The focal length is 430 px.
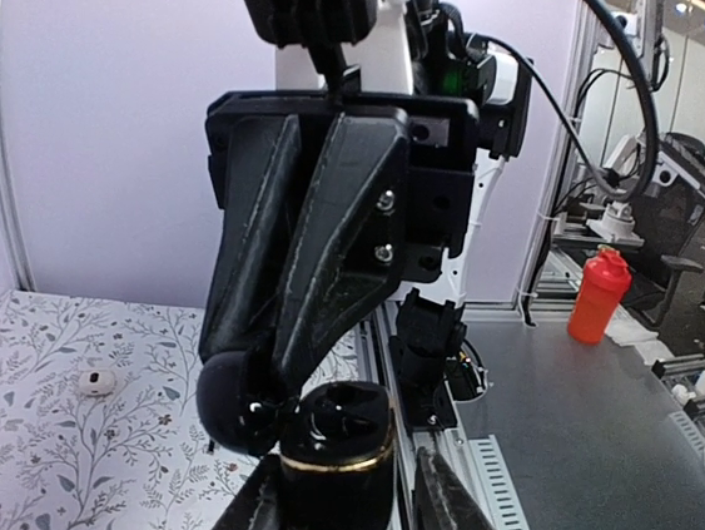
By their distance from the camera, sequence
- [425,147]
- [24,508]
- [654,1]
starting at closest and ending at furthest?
1. [425,147]
2. [24,508]
3. [654,1]

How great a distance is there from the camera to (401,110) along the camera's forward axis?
0.125 metres

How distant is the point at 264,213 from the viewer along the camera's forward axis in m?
0.110

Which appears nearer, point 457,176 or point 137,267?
point 457,176

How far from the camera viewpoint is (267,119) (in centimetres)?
12.8

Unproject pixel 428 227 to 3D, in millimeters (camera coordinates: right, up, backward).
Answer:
(28, 14, -156)

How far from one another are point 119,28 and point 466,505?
2.408 feet

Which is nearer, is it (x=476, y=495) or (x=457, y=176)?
(x=457, y=176)

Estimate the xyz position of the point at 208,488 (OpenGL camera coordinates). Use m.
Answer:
(-0.158, -0.246, -0.409)

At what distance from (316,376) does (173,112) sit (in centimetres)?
46.2

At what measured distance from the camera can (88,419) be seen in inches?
17.98

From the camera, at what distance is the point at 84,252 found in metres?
0.704

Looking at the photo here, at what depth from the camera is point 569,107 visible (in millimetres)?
620

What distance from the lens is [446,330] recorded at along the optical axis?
50.7 centimetres

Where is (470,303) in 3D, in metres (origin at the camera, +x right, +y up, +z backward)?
(0.228, -0.076, -0.805)

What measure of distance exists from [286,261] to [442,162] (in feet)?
0.233

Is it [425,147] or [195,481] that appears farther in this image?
[195,481]

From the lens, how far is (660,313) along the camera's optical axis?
1.541 metres

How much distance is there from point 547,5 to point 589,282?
47.7cm

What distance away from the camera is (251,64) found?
58.0 cm

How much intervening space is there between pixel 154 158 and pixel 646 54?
788 millimetres

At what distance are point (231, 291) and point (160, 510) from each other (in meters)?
0.410

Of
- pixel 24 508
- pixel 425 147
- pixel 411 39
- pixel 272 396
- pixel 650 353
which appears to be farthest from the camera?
pixel 650 353
